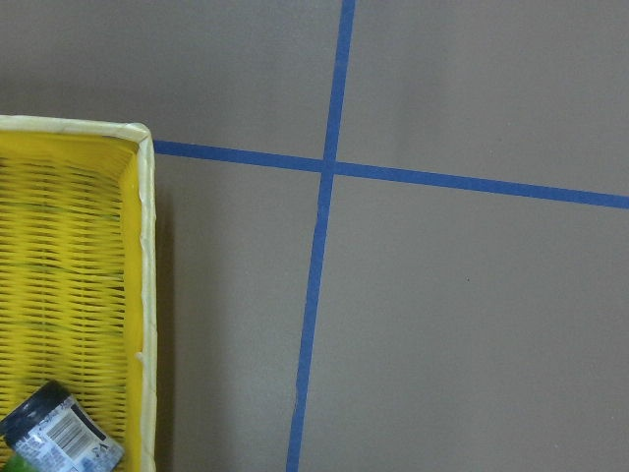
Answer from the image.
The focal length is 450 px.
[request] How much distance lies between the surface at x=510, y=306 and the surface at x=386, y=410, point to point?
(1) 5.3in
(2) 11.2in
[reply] 1
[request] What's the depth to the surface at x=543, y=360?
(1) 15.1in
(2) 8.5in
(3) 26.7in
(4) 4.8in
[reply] 1
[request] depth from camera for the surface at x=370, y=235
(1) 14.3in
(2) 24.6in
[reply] 1
